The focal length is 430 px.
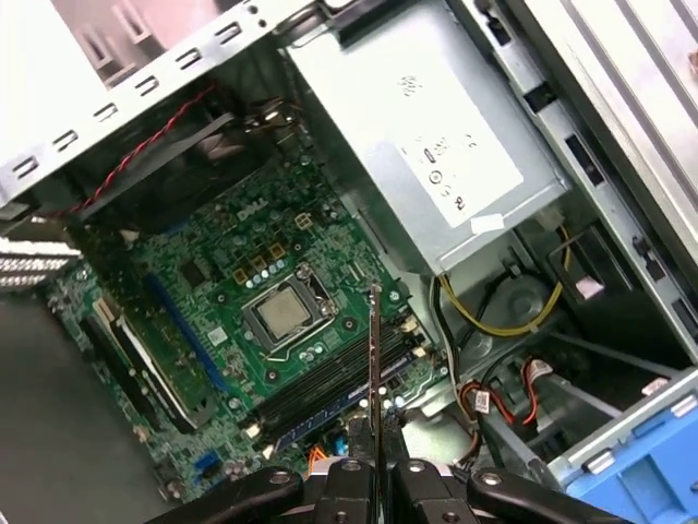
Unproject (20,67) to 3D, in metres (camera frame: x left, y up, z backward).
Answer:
(0.276, 0.169, -0.361)

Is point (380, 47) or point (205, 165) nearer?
point (380, 47)

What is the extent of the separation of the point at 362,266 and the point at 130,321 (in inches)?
6.83

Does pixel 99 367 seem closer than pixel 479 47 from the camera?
No

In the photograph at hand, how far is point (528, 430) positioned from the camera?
0.907 feet

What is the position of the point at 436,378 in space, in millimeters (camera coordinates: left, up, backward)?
(-73, -90, -352)

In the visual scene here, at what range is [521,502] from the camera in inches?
3.74

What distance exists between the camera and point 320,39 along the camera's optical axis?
208mm

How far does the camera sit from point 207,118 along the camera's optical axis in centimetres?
21.1

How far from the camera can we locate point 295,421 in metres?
0.344

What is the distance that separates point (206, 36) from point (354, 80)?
0.070 m

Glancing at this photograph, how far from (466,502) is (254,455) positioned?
0.295m

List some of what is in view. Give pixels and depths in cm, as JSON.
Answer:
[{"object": "processor socket", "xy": [287, 313], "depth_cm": 34.5}]

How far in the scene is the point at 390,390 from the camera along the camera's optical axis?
1.133 ft

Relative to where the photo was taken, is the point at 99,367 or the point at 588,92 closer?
the point at 588,92

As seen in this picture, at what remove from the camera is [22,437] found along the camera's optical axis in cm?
26.2

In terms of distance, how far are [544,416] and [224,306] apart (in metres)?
0.282

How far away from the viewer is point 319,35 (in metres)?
0.208
